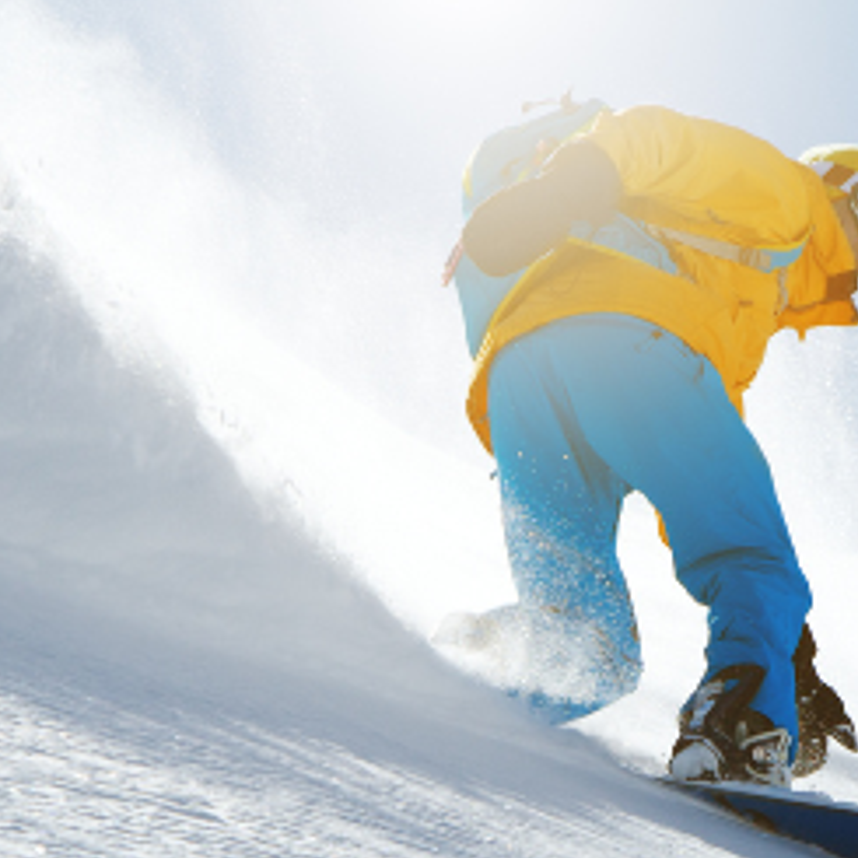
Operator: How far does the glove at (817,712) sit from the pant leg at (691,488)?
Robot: 0.6 m.
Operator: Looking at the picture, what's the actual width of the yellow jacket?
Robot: 0.6 m.
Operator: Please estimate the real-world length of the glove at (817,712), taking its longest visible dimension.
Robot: 0.3 m.
